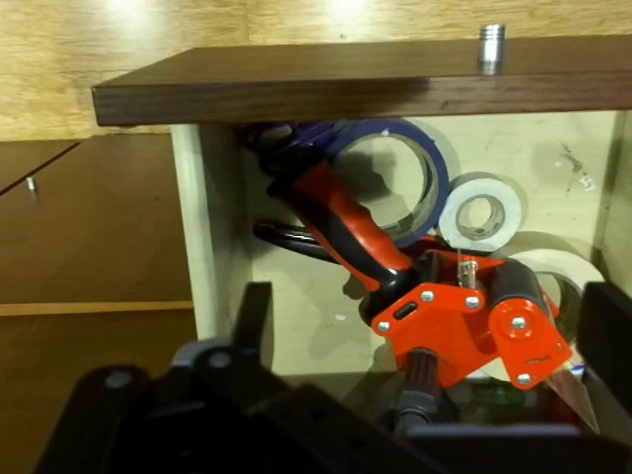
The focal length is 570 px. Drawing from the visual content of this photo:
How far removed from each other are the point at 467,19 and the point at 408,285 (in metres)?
0.970

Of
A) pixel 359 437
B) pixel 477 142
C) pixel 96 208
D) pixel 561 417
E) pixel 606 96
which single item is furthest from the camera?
pixel 96 208

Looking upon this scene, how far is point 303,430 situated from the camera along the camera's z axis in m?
0.088

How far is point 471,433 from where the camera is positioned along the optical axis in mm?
97

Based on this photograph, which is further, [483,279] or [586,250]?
[586,250]

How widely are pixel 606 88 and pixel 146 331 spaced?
393 millimetres

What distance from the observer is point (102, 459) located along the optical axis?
88mm

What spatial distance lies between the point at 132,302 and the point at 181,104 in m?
0.330

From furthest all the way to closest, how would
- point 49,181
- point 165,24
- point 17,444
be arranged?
point 165,24, point 49,181, point 17,444

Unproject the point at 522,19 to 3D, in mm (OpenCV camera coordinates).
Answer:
(429, -451, 1183)

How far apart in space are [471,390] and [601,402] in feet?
0.328

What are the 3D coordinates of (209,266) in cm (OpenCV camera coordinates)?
(-5.2, 1.5, 28.0)

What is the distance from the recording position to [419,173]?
0.424 meters

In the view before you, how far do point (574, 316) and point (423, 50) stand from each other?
9.32 inches

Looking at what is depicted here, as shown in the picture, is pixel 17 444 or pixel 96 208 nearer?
pixel 17 444

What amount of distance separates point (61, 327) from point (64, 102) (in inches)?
33.59

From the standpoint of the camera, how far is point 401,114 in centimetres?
22.8

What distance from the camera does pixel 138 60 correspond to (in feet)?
3.862

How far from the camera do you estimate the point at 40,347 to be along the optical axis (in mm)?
465

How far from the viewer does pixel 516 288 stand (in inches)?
14.48

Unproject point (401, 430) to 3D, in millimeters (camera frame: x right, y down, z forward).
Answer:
(62, 140, 410)

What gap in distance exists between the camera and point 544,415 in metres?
0.502

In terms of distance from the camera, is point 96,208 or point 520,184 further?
point 96,208
